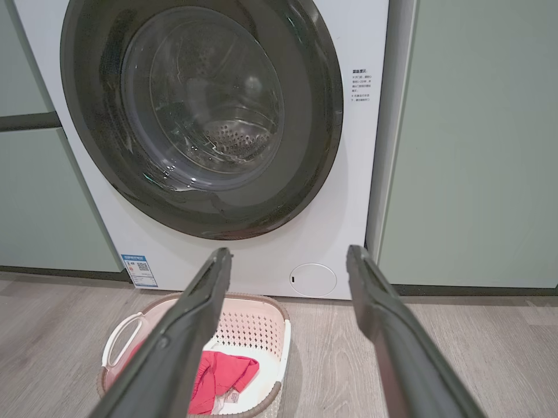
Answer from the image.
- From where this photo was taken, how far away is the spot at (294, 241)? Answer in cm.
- Around 62.1 centimetres.
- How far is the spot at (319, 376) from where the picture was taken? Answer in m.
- Around 0.561 metres.
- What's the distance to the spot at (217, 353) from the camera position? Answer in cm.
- Around 56.8 centimetres.
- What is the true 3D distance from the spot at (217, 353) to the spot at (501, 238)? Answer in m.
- Around 0.621 metres.
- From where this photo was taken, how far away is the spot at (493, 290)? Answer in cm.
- Around 65.2 centimetres.
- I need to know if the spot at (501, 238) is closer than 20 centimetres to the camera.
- No.
